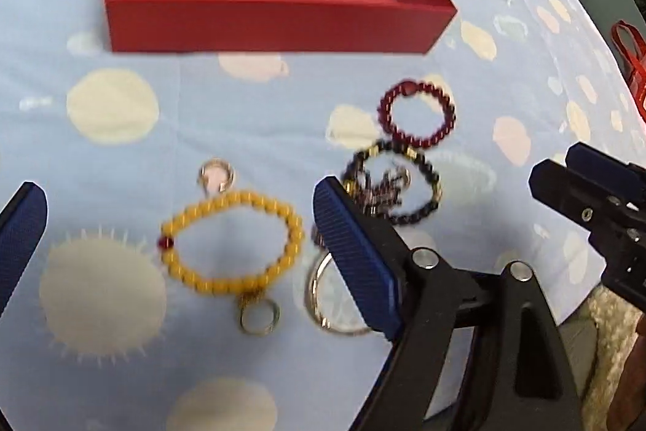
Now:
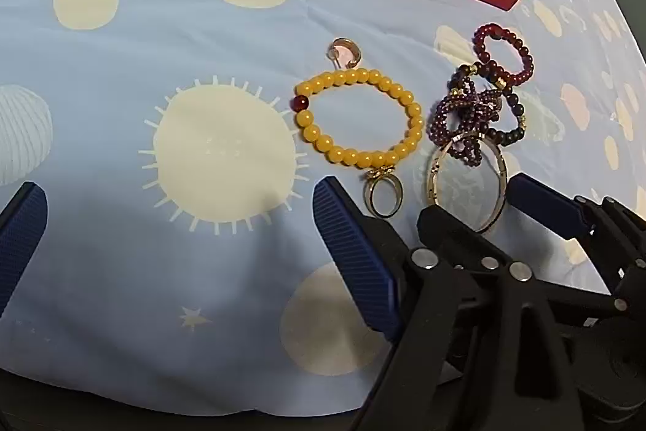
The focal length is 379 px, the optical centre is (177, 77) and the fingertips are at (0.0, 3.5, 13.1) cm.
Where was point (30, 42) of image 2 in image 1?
out of view
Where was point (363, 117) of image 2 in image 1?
[235, 241]
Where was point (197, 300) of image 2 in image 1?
[94, 414]
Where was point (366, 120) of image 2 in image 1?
[237, 244]
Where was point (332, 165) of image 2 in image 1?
[202, 296]
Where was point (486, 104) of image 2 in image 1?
[383, 194]
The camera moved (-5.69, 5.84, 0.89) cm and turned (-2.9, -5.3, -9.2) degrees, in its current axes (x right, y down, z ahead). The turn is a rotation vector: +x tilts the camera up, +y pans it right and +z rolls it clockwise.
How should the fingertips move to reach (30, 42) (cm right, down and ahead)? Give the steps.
In image 1: out of view, so can't triangulate
Estimated depth ≈ 17.7 cm
Right of the camera ≈ -7.3 cm
Down from the camera ≈ -1.7 cm
From the fingertips = (right, down, depth) − fingertips = (-7.3, -1.7, 17.7) − (0.0, 3.5, 13.1) = (-7.3, -5.2, 4.6) cm
If I closed now, would that point be between the fingertips? no
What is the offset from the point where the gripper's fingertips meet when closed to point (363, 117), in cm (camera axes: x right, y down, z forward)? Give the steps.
In image 1: (235, 241)
Lens distortion: too large to triangulate
Estimated depth ≈ 16.5 cm
Right of the camera ≈ 8.9 cm
Down from the camera ≈ 1.9 cm
From the fingertips = (right, down, depth) − fingertips = (8.9, 1.9, 16.5) − (0.0, 3.5, 13.1) = (8.9, -1.6, 3.4) cm
If I closed now, would that point be between the fingertips? no
